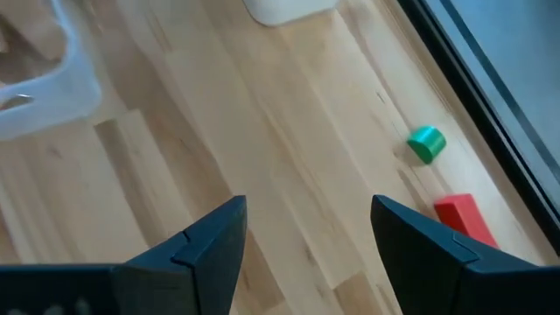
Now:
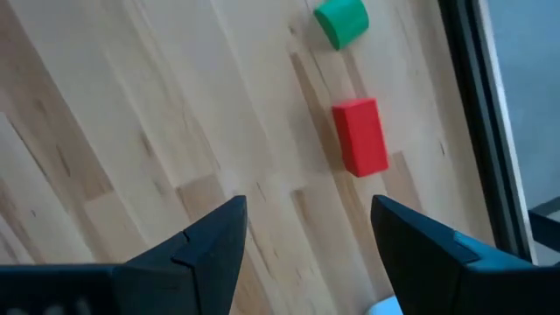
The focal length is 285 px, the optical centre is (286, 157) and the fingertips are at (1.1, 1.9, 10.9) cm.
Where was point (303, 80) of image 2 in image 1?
[409, 186]
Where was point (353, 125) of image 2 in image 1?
[462, 214]
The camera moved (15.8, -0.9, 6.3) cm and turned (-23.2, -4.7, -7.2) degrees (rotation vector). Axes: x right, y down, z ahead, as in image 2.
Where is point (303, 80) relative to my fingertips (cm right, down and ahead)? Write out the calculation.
Same point in image 1: (409, 186)
Lens distortion: small
Corrected for the turn = (409, 186) rotated by (23.2, 4.7, 7.2) degrees = (445, 85)
Disparity in x = 445 - 303 = 142 px
Pixels from centre = 445 - 286 = 159 px
Depth = (focal length × move right - pixels from centre × move ahead) / disparity = (285 × 15.8 - 159 × 6.3) / 142 = (4503 - 1001.7) / 142 = 3501.3 / 142 = 24.7 cm
Right of the camera = (x - centre x) × depth / focal length = (303 - 286) × 24.7 / 285 = 1.5 cm
Down from the camera = (y - centre y) × depth / focal length = (80 - 157) × 24.7 / 285 = -6.7 cm
From the fingertips = (right, down, depth) - fingertips = (1.5, -6.7, 24.7) - (1.1, 1.9, 10.9) = (0.4, -8.6, 13.8) cm
Between the fingers? no
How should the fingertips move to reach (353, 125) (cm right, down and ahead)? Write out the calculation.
Same point in image 1: (462, 214)
Lens distortion: small
Corrected for the turn = (462, 214) rotated by (23.2, 4.7, 7.2) degrees = (492, 122)
Disparity in x = 492 - 353 = 139 px
Pixels from centre = 492 - 286 = 206 px
Depth = (focal length × move right - pixels from centre × move ahead) / disparity = (285 × 15.8 - 206 × 6.3) / 139 = (4503 - 1297.8) / 139 = 3205.2 / 139 = 23.1 cm
Right of the camera = (x - centre x) × depth / focal length = (353 - 286) × 23.1 / 285 = 5.4 cm
Down from the camera = (y - centre y) × depth / focal length = (125 - 157) × 23.1 / 285 = -2.6 cm
From the fingertips = (right, down, depth) - fingertips = (5.4, -2.6, 23.1) - (1.1, 1.9, 10.9) = (4.3, -4.5, 12.2) cm
Between the fingers? no
